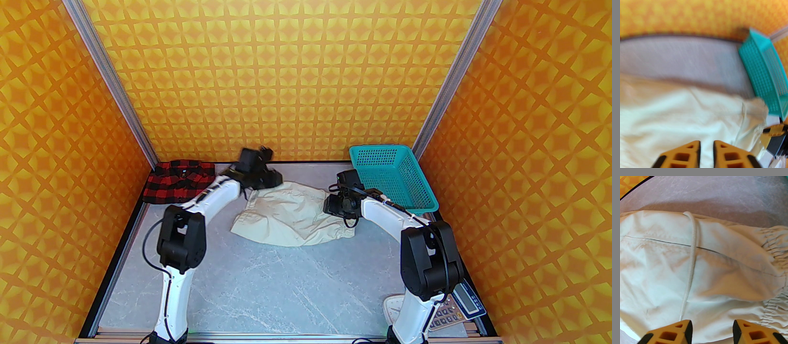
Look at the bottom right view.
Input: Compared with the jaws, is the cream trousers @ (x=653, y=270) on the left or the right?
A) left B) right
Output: A
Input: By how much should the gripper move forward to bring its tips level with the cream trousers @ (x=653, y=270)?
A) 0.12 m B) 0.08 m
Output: B
